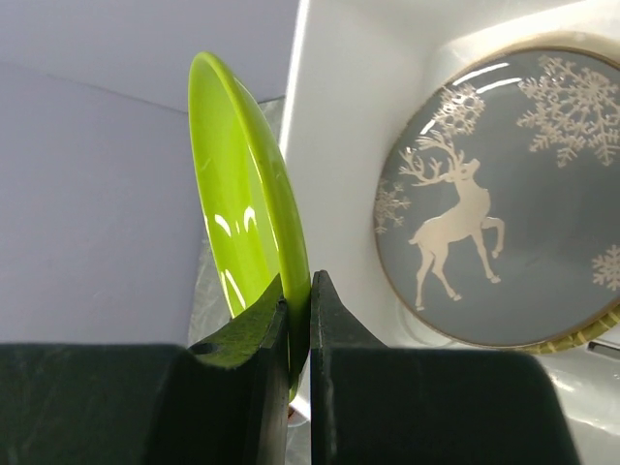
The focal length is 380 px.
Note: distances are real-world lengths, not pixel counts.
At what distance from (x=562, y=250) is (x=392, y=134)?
18.7 cm

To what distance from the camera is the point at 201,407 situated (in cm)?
3.9

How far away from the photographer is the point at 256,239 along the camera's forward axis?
0.209m

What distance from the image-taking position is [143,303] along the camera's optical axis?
77.0 cm

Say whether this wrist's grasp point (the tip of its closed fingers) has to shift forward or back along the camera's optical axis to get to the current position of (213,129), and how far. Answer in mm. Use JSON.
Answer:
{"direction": "forward", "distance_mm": 53}

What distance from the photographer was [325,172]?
12.84 inches

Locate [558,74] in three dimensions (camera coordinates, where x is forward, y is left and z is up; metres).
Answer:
(0.250, -0.161, 0.104)

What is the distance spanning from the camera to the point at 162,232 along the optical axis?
78.0cm

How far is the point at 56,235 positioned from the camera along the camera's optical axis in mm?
664

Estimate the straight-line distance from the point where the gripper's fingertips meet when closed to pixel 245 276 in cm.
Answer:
8.0

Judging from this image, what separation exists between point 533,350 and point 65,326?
2.455 feet

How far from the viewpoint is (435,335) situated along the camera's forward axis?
0.349 metres

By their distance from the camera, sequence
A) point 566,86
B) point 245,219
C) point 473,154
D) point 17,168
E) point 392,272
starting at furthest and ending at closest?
point 17,168
point 392,272
point 473,154
point 566,86
point 245,219

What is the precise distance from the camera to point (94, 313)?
714mm

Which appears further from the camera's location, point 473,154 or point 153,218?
point 153,218

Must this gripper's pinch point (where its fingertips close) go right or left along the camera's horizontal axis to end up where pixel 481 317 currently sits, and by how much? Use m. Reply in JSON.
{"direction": "right", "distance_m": 0.120}

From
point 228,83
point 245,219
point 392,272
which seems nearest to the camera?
point 228,83

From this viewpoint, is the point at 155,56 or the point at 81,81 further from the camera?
the point at 81,81

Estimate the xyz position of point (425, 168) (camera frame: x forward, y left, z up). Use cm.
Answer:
(33.5, -9.5, 5.5)

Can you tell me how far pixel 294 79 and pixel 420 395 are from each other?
30.6cm

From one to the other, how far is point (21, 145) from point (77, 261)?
0.213m

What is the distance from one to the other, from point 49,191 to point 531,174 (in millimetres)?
726

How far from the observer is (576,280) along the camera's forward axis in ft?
0.737

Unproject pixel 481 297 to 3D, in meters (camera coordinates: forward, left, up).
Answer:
(0.271, -0.118, -0.048)

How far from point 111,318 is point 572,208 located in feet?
2.534

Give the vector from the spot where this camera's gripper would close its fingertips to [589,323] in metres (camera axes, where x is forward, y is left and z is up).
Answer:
(0.068, -0.162, -0.035)

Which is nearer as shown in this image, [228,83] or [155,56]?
[228,83]
